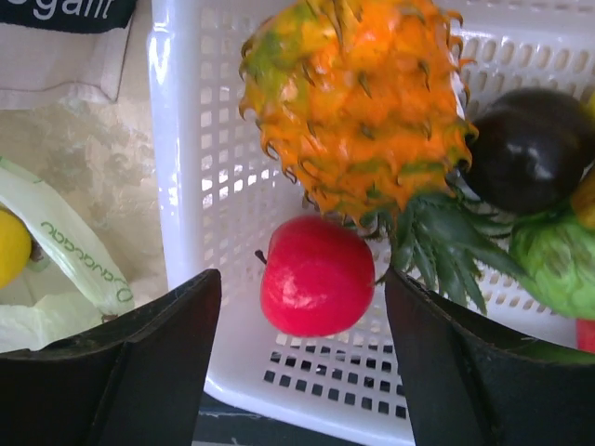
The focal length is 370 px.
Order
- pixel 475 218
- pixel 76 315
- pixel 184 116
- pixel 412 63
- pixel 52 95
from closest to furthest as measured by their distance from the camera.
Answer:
pixel 412 63 < pixel 184 116 < pixel 475 218 < pixel 52 95 < pixel 76 315

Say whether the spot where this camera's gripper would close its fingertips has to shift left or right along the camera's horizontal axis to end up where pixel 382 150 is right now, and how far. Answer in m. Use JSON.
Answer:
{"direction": "right", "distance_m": 0.031}

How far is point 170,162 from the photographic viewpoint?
0.527 feet

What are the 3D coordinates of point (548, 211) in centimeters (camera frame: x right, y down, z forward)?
(12.6, -0.9, 18.7)

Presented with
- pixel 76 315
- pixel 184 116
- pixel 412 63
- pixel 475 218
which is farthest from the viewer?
pixel 76 315

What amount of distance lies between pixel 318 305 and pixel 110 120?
0.212 metres

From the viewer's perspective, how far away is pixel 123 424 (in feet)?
0.227

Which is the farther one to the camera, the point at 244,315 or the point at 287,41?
the point at 244,315

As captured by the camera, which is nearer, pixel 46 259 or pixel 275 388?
pixel 275 388

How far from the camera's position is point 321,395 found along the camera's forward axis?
0.230 metres

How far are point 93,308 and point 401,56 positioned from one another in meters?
0.285

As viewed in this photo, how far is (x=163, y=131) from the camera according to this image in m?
0.155

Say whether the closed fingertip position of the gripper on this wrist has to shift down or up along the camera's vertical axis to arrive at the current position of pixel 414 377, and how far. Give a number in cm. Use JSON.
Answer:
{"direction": "down", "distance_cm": 2.5}

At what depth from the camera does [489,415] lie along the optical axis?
6.4 cm

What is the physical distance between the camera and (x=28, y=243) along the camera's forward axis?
0.336 metres

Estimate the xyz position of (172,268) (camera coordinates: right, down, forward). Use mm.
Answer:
(-67, 20, 185)

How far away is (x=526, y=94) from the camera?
0.174 metres

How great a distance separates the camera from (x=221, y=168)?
18.1cm

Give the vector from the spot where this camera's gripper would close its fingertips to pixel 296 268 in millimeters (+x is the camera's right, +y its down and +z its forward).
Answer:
(-4, 4, 59)

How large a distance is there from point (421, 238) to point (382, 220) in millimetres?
23

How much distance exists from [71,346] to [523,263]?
210 mm

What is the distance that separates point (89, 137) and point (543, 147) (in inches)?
12.05

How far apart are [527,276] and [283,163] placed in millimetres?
148

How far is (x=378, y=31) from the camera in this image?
122mm

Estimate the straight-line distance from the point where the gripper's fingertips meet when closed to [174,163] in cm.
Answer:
7.4

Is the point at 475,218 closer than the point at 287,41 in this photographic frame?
No

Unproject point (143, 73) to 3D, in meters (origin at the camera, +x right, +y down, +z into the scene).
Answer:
(-0.113, -0.109, 0.254)
